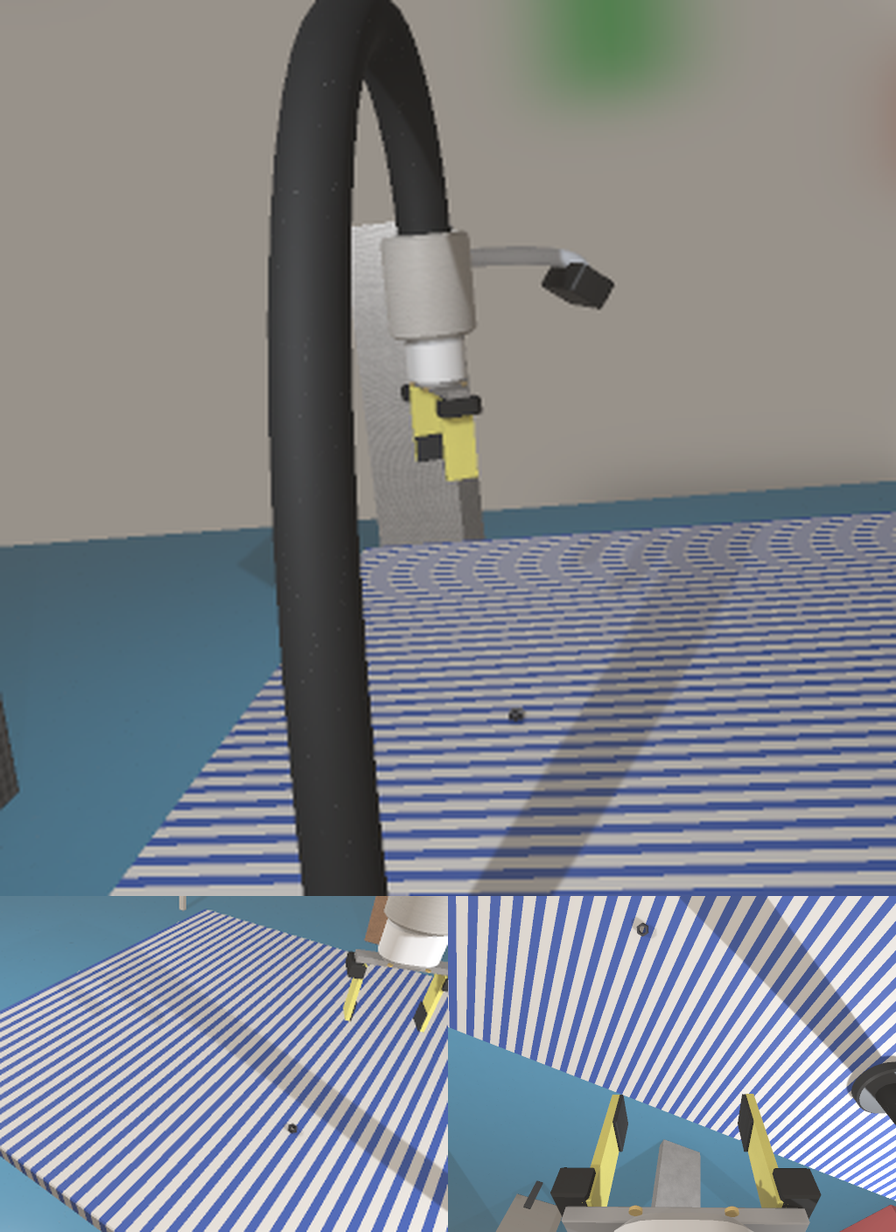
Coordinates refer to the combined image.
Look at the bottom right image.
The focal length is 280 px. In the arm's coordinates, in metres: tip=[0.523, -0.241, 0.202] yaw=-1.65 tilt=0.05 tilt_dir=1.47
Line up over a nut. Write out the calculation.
Nut: at (645, 926)
Where the gripper would land: (690, 978)
Gap right in the image: about -0.054 m
Gap up in the image: about 0.064 m
Image right, in the arm's axes = (cos(yaw), sin(yaw)) = (cos(-1.65), sin(-1.65)) = (-0.079, -0.997)
Image up, in the arm's axes = (-sin(yaw), cos(yaw)) = (0.997, -0.079)
Move = gap right * image right + gap up * image up = -0.054 * (-0.079, -0.997) + 0.064 * (0.997, -0.079) = (0.068, 0.049) m
Goal = tip + move = (0.523, -0.241) + (0.068, 0.049) = (0.591, -0.192) m
Length of the move = sqrt(0.068^2 + 0.049^2) = 0.084 m
Lined up to begin with (within 0.02 m)? 0.084 >= 0.02, so no
